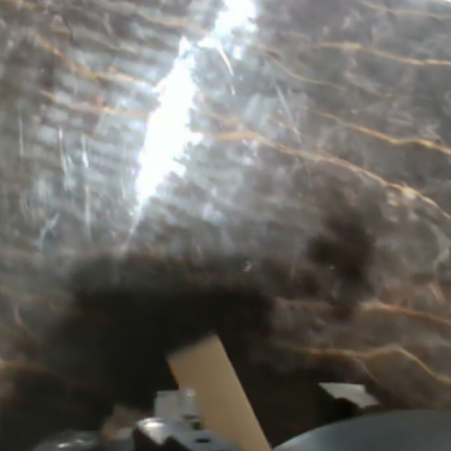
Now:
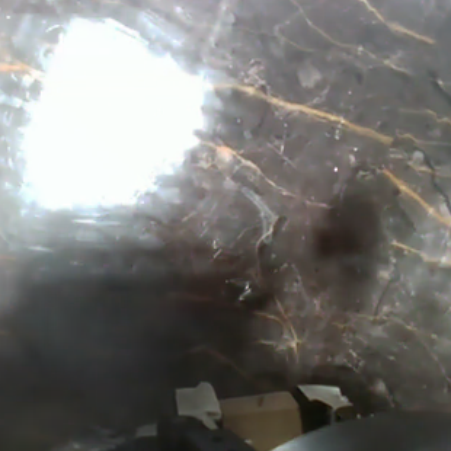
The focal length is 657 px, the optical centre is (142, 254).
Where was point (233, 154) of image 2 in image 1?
[415, 194]
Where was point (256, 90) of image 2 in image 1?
[433, 143]
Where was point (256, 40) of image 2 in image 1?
[431, 104]
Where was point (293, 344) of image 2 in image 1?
out of view
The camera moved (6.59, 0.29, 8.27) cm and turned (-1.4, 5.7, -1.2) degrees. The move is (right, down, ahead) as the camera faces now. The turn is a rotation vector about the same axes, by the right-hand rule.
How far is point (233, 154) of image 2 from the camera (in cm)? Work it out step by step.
Same point in image 1: (415, 194)
Lens distortion: small
Corrected for the turn = (415, 194) rotated by (1.4, -5.7, 1.2) degrees = (343, 185)
Parallax in x = 343 − 233 = 110 px
Pixels from centre = 343 − 142 = 201 px
Depth = (focal length × move right − pixels from centre × move ahead) ÷ parallax = (657 × 6.59 − 201 × 8.27) ÷ 110 = (4329.63 − 1662.27) ÷ 110 = 2667.36 ÷ 110 = 24.2 cm
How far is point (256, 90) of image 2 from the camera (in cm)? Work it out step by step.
Same point in image 1: (433, 143)
Lens distortion: small
Corrected for the turn = (433, 143) rotated by (1.4, -5.7, 1.2) degrees = (361, 136)
Parallax in x = 361 − 256 = 105 px
Pixels from centre = 361 − 142 = 219 px
Depth = (focal length × move right − pixels from centre × move ahead) ÷ parallax = (657 × 6.59 − 219 × 8.27) ÷ 105 = (4329.63 − 1811.13) ÷ 105 = 2518.5 ÷ 105 = 24.0 cm
